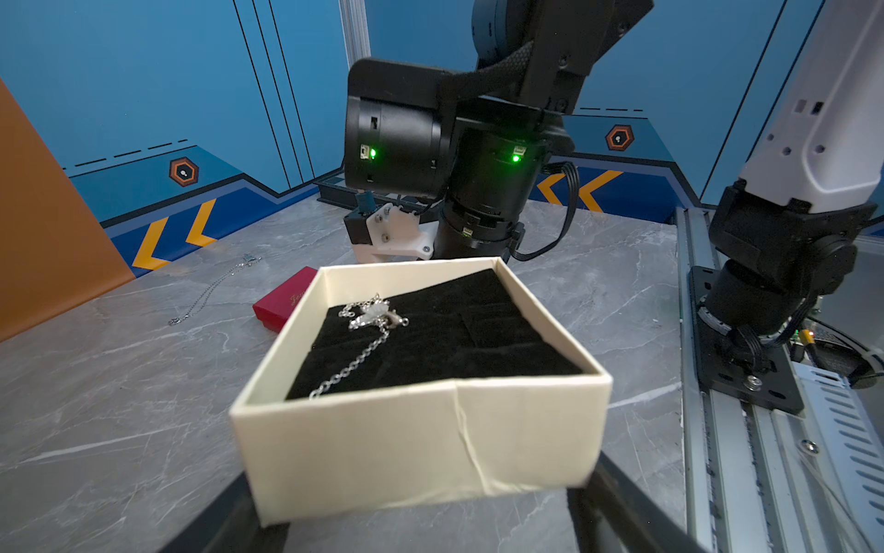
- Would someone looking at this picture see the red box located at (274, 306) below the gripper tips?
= no
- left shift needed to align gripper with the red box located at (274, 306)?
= yes
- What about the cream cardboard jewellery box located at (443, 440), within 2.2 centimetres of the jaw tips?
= no
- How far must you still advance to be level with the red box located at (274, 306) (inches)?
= 9.4
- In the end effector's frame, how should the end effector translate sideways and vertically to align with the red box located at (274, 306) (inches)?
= left by 7.1, then down by 4.2
